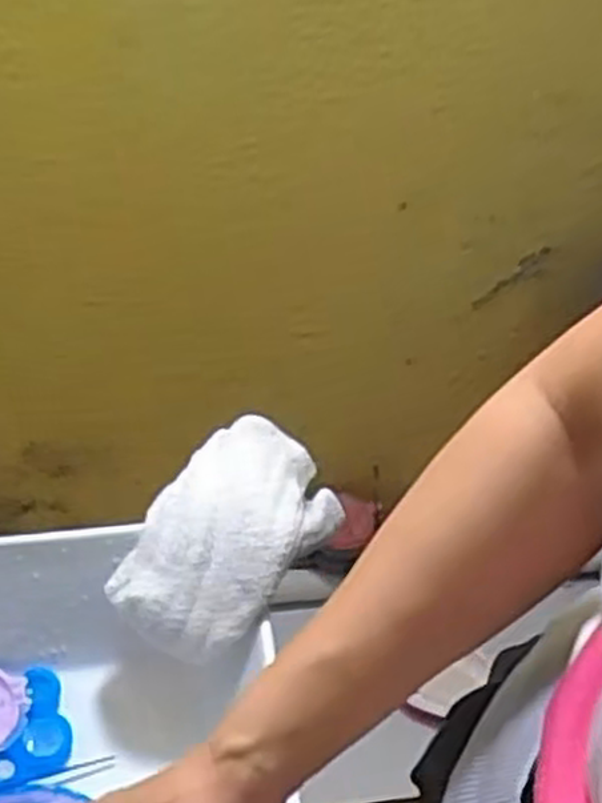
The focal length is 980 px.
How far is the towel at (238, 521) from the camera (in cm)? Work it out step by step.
Edge pixels: (302, 445), (141, 633)
Real size ≈ 15.7 cm
Size in pixels = sqrt((302 - 141)^2 + (633 - 445)^2) = 248 px
Distance = focal length * real size / size in pixels = 980 * 15.7 / 248 = 62.0 cm
